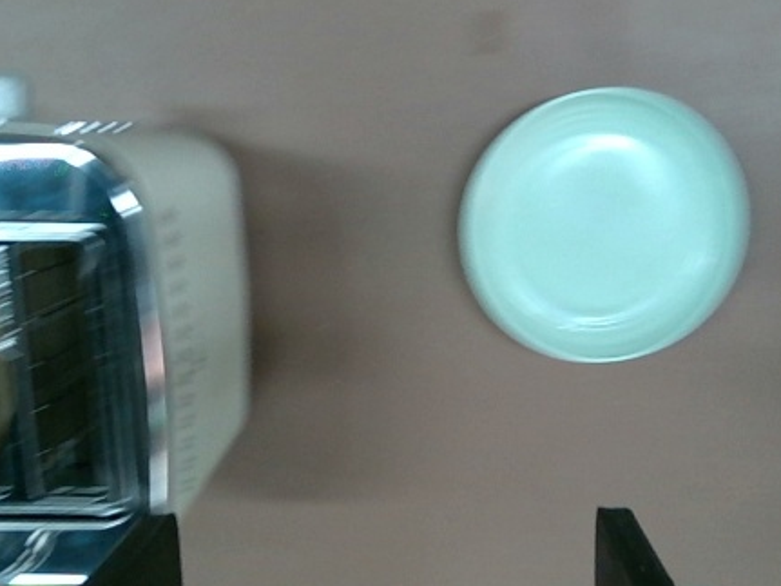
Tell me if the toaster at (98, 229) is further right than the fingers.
No.
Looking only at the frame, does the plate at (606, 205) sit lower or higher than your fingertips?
Higher.
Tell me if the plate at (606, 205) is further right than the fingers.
Yes.
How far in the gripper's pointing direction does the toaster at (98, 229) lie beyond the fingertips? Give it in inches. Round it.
7 inches.
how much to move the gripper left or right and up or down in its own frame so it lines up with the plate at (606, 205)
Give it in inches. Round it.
Right 5 inches, then up 3 inches.
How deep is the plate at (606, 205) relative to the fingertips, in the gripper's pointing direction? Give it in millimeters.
361 millimeters.
